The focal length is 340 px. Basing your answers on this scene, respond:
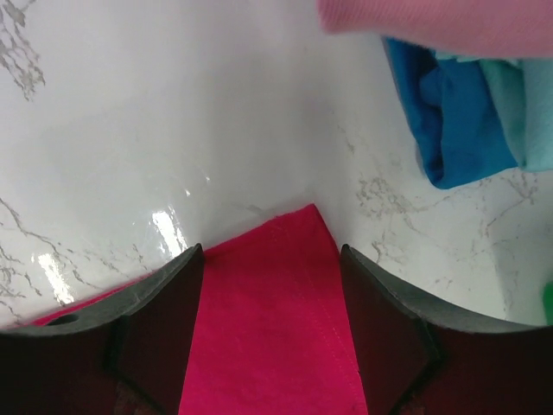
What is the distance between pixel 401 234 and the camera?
15.7 cm

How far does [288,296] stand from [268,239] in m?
0.03

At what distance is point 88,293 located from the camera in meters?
0.16

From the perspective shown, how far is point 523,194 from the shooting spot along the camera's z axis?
0.15 meters

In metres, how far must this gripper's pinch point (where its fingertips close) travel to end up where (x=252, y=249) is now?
0.01

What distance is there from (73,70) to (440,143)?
0.15 m

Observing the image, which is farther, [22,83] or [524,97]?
[22,83]

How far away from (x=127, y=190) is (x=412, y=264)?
13.6 centimetres

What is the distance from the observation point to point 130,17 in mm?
132

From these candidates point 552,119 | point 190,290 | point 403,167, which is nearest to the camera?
point 552,119

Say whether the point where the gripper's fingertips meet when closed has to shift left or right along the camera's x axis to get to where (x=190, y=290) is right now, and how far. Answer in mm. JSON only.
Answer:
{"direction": "left", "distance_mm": 30}

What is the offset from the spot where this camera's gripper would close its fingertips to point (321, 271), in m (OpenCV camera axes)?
(0.024, 0.009, 0.011)

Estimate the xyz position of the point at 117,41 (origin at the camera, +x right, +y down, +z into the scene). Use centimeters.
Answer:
(-6.3, -6.7, 13.4)

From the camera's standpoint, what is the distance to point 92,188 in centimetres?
14.8

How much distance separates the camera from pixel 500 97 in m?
0.10

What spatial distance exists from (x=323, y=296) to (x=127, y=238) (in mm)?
96

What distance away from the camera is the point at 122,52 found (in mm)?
135

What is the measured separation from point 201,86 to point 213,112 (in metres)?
0.01

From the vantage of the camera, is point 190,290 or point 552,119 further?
point 190,290

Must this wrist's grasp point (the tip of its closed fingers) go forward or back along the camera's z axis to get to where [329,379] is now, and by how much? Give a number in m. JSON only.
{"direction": "forward", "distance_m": 0.024}

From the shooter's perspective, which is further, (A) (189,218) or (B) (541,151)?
(A) (189,218)

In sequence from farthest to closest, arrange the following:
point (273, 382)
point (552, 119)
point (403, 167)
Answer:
point (273, 382)
point (403, 167)
point (552, 119)

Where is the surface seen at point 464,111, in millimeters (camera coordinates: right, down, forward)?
(64, -32, 113)

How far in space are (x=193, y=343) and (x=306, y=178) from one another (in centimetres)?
9.8

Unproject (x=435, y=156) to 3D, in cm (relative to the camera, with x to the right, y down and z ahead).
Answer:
(6.7, -2.2, 14.0)

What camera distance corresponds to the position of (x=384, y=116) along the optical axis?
144 mm

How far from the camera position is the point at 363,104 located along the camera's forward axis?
5.61 inches
